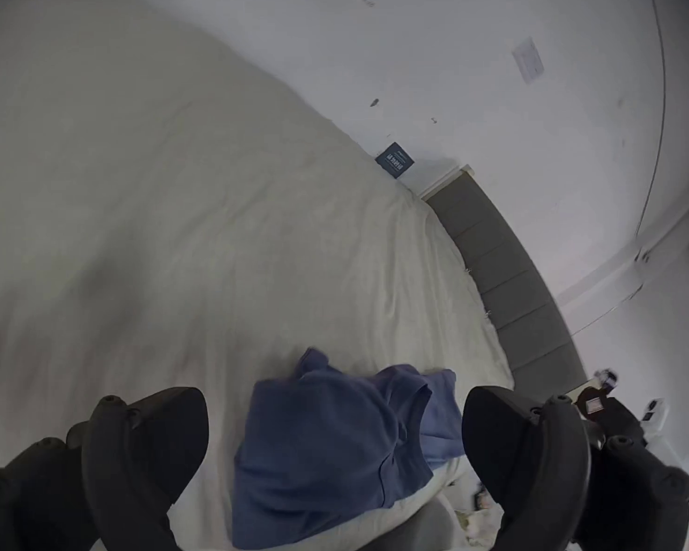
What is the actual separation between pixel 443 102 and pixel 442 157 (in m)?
0.320

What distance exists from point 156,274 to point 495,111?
1.523 metres

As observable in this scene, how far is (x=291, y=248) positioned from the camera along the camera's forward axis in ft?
1.058

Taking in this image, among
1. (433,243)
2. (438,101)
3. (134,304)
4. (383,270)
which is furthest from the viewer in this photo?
(438,101)

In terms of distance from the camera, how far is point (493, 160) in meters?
1.304

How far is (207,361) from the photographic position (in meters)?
0.179

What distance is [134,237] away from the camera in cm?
17.0

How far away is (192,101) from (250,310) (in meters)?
0.347

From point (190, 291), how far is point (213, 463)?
135 millimetres

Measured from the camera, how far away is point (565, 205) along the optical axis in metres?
1.697

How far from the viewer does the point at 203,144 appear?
0.935 feet

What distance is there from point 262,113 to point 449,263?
2.539 ft

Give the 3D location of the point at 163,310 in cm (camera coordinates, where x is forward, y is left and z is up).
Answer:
(16.8, 13.6, -2.7)

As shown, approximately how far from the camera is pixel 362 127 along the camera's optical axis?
1069 mm

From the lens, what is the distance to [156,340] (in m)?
0.154

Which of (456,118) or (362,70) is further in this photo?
(456,118)

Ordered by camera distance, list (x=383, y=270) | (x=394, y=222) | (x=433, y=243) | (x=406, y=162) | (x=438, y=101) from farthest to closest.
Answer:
(x=406, y=162), (x=438, y=101), (x=433, y=243), (x=394, y=222), (x=383, y=270)

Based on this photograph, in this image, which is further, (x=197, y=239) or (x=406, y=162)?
(x=406, y=162)

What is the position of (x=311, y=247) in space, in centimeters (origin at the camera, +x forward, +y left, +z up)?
(35.6, 4.5, 3.8)

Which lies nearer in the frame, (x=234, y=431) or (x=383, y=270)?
(x=234, y=431)

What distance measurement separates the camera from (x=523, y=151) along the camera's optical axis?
1.262 meters

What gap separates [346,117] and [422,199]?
611mm

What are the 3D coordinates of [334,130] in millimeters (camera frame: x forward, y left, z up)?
(875, 32, 530)
